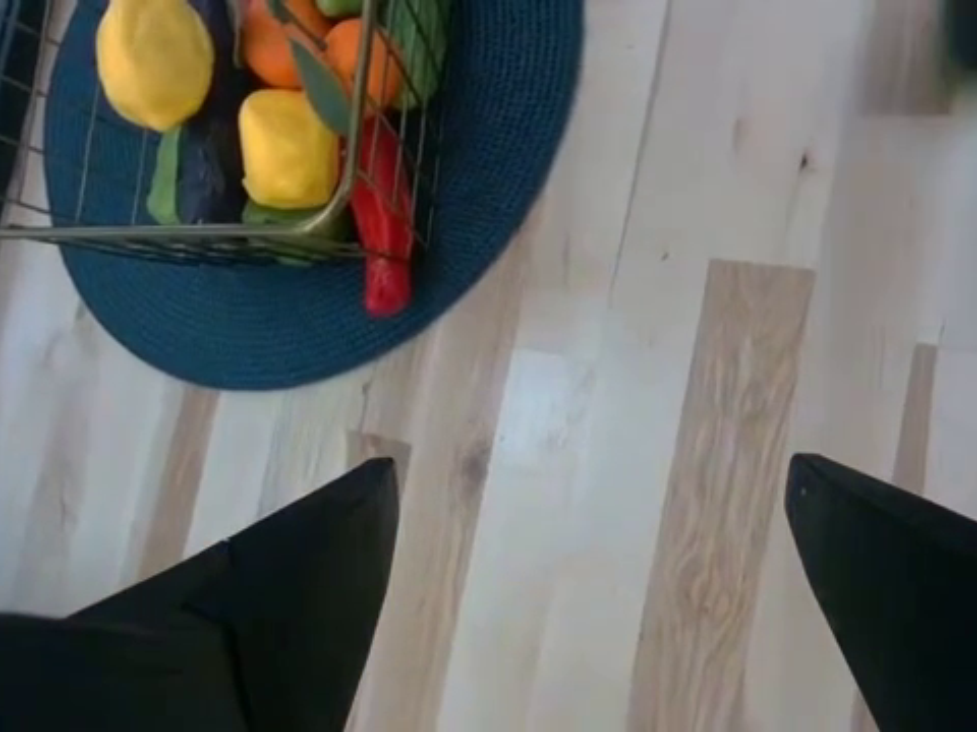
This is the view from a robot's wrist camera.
To face the red pepper head-on, the hand should translate 0.082 m left and 0.029 m up.
The produce at column 265, row 33 is located 0.300 m from the end effector's fingertips.
The lateral move that lines the hand up with the yellow lemon at column 151, row 37 is 0.188 m left.
The remaining forward travel before the fingers are even with the yellow lemon at column 151, row 37 is 0.242 m.
Depth-wise, along the approach, the red pepper lies in front of the fingers by 0.231 m.
